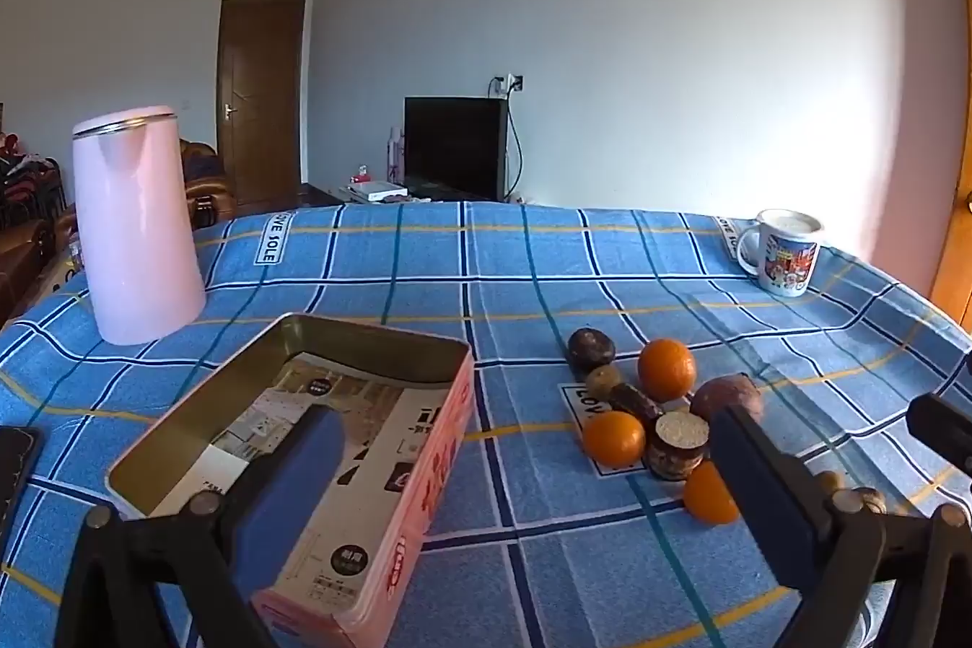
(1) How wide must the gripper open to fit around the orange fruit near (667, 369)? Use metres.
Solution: 0.042 metres or so.
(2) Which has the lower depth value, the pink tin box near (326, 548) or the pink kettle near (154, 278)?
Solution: The pink tin box sits closer.
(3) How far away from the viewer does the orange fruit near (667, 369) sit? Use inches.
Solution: Its depth is about 11.6 inches.
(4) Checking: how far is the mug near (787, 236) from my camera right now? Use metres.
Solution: Maybe 0.480 metres.
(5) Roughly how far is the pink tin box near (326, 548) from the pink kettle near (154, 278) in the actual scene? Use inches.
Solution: Around 12.3 inches.
